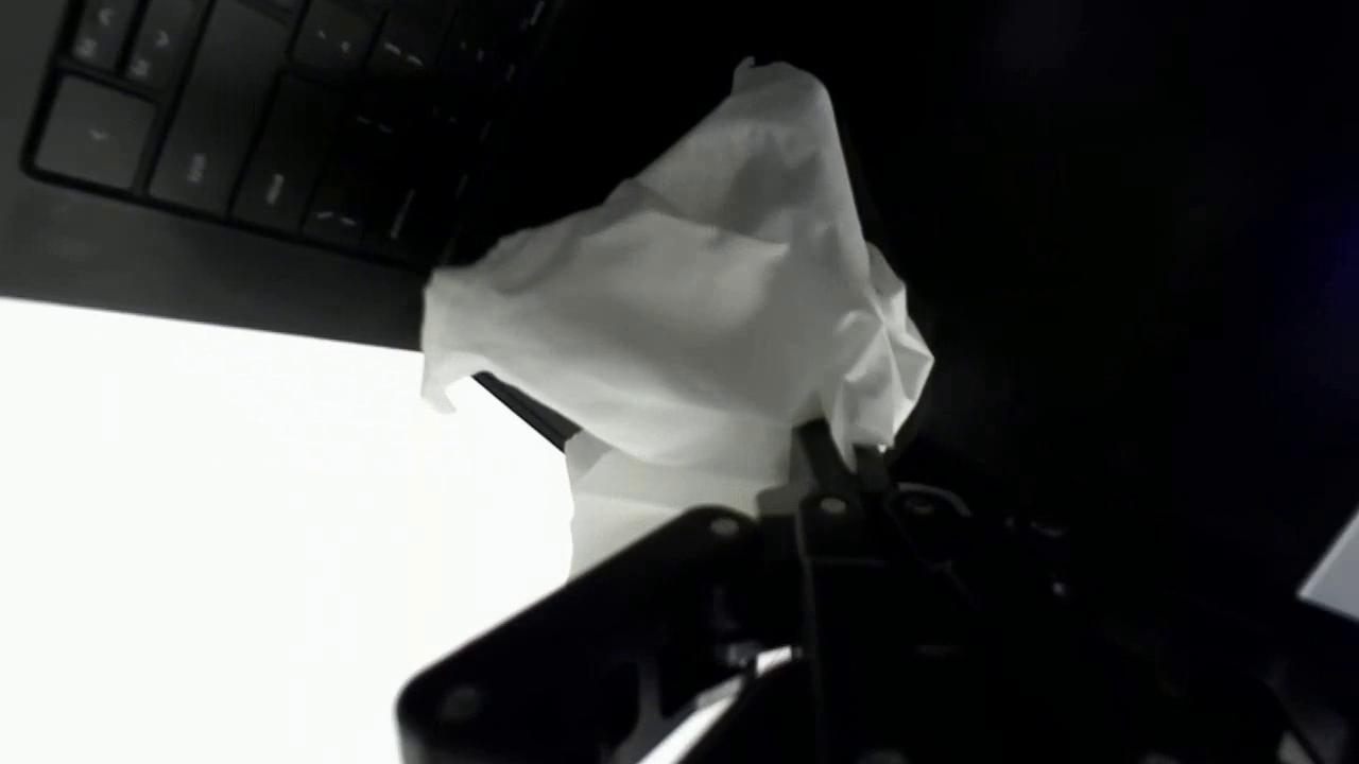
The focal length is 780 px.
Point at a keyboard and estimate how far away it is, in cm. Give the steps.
Pixel: (245, 139)
Edges: (31, 134), (496, 134)
Span in the image = 496 - 31 = 465 px
Physical span ~ 10.7 cm
Depth = focal length * physical span / span in the image = 780 * 10.7 / 465 = 17.9 cm
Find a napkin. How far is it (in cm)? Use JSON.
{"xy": [682, 319], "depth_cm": 16.7}
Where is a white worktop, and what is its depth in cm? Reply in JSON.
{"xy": [245, 530], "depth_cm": 23.5}
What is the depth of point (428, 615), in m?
0.32
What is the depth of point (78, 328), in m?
0.17
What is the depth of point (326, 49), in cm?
18.0
